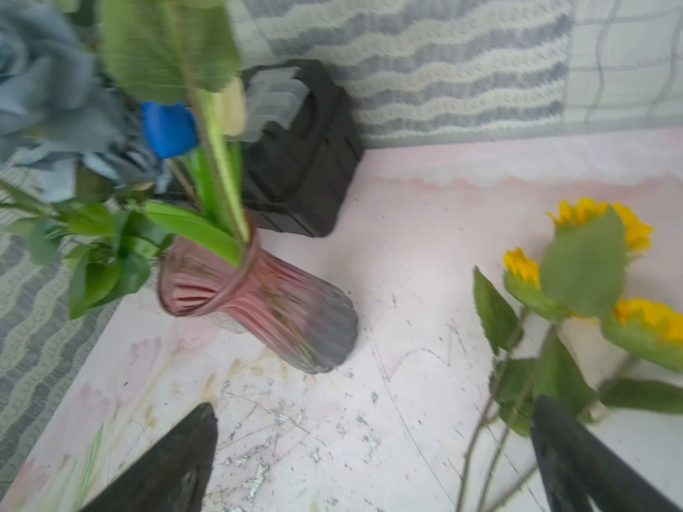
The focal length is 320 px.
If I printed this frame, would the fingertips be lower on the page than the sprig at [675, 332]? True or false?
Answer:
true
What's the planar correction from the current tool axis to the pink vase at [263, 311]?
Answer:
left: 10.1 centimetres, down: 10.7 centimetres
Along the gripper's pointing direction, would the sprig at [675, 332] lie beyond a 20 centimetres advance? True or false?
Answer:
false
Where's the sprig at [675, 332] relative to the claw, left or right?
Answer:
right
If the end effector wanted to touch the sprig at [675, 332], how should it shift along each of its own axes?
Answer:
right: 23.1 centimetres, down: 8.3 centimetres, forward: 12.6 centimetres
